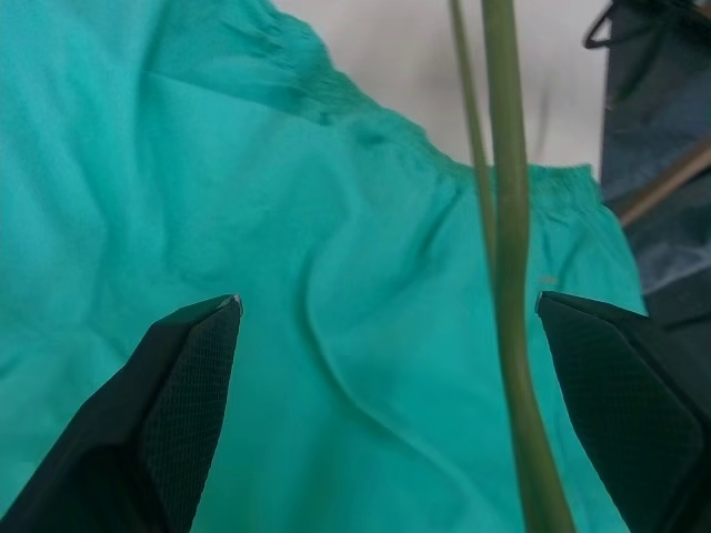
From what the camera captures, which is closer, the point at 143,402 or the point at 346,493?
the point at 143,402

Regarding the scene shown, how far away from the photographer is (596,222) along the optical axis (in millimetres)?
238

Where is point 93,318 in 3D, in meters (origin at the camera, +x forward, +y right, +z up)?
(0.160, -0.096, -0.018)

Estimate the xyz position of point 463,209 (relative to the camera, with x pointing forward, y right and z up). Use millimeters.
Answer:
(228, 56, 32)

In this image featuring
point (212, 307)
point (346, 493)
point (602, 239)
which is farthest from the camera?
point (602, 239)

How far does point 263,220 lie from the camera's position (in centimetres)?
19.4

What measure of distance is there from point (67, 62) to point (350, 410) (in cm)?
20.8

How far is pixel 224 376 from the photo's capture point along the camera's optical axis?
95 mm

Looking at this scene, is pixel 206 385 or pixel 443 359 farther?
pixel 443 359

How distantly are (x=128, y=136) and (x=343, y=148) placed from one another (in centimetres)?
10.0

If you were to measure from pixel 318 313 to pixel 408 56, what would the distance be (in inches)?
9.72

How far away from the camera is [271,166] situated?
7.86 inches

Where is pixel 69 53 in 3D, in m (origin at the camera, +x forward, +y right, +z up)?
(0.209, -0.137, 0.104)

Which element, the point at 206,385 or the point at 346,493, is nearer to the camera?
the point at 206,385

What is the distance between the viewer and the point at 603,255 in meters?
0.23

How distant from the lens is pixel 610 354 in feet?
0.25

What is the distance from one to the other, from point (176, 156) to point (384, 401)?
142 mm

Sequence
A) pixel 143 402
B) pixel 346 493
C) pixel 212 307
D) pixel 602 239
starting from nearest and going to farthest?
pixel 143 402
pixel 212 307
pixel 346 493
pixel 602 239

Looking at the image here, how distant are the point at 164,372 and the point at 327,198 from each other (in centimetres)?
14.4

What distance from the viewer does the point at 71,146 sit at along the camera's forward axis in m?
0.19

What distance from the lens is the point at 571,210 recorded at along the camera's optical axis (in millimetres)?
244

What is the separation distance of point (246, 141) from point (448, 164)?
11.2cm

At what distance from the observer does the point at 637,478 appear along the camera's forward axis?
70 millimetres
